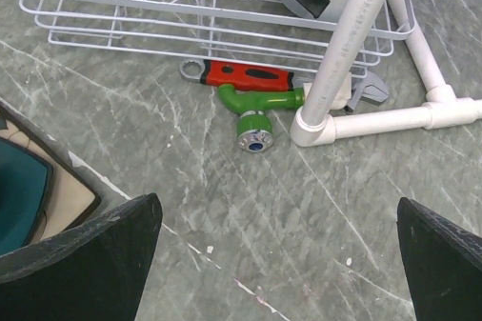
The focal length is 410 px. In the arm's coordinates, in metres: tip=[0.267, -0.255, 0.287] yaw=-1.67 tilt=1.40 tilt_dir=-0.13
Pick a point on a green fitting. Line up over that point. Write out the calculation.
Green fitting: pixel (246, 102)
Going straight down, the gripper lands at: (231, 315)
Error right in the image ≈ -0.004 m
Error up in the image ≈ 0.221 m
Image right, in the arm's axes = (cos(yaw), sin(yaw)) = (cos(-1.67), sin(-1.67)) = (-0.099, -0.995)
Image up, in the arm's axes = (-sin(yaw), cos(yaw)) = (0.995, -0.099)
Move = error right · image right + error up · image up = -0.004 · (-0.099, -0.995) + 0.221 · (0.995, -0.099) = (0.220, -0.018) m
New position = tip + move = (0.267, -0.255) + (0.220, -0.018) = (0.487, -0.273) m
Distance to move = √(0.220² + (-0.018)²) = 0.221 m
Already lined up (within 0.02 m)? 0.221 ≥ 0.02, so no
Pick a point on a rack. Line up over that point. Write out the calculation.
Rack: pixel (175, 7)
Going straight down, the gripper lands at: (231, 315)
Error right in the image ≈ -0.082 m
Error up in the image ≈ 0.254 m
Image right, in the arm's axes = (cos(yaw), sin(yaw)) = (cos(-1.67), sin(-1.67)) = (-0.099, -0.995)
Image up, in the arm's axes = (-sin(yaw), cos(yaw)) = (0.995, -0.099)
Move = error right · image right + error up · image up = -0.082 · (-0.099, -0.995) + 0.254 · (0.995, -0.099) = (0.261, 0.056) m
New position = tip + move = (0.267, -0.255) + (0.261, 0.056) = (0.528, -0.199) m
Distance to move = √(0.261² + 0.056²) = 0.267 m
Already lined up (within 0.02 m)? 0.267 ≥ 0.02, so no
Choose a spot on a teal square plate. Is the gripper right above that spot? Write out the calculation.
Teal square plate: pixel (18, 170)
Going straight down, the gripper lands at: (231, 315)
Error right in the image ≈ -0.203 m
Error up in the image ≈ 0.109 m
Image right, in the arm's axes = (cos(yaw), sin(yaw)) = (cos(-1.67), sin(-1.67)) = (-0.099, -0.995)
Image up, in the arm's axes = (-sin(yaw), cos(yaw)) = (0.995, -0.099)
Move = error right · image right + error up · image up = -0.203 · (-0.099, -0.995) + 0.109 · (0.995, -0.099) = (0.129, 0.191) m
New position = tip + move = (0.267, -0.255) + (0.129, 0.191) = (0.396, -0.064) m
Distance to move = √(0.129² + 0.191²) = 0.230 m
Lined up (within 0.02 m)? 0.230 ≥ 0.02, so no
